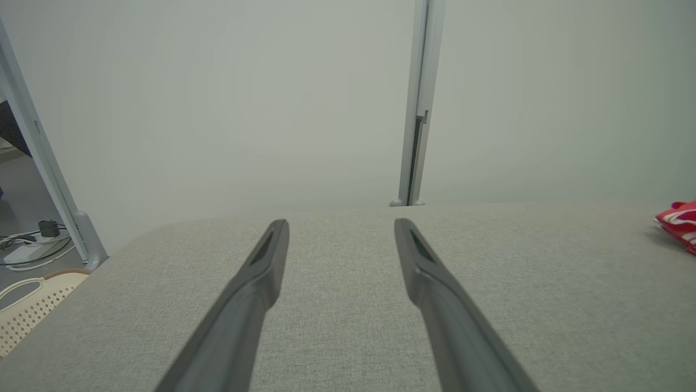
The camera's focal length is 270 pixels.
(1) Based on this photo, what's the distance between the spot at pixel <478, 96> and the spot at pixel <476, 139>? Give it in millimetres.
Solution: 114
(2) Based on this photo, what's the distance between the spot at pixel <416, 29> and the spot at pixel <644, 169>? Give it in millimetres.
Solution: 860
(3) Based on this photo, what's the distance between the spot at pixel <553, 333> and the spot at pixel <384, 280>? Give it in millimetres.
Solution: 164
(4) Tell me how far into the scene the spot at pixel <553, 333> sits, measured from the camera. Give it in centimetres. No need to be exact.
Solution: 24
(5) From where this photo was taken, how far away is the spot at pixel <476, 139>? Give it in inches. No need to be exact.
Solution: 29
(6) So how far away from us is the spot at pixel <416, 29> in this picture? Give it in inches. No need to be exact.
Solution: 25
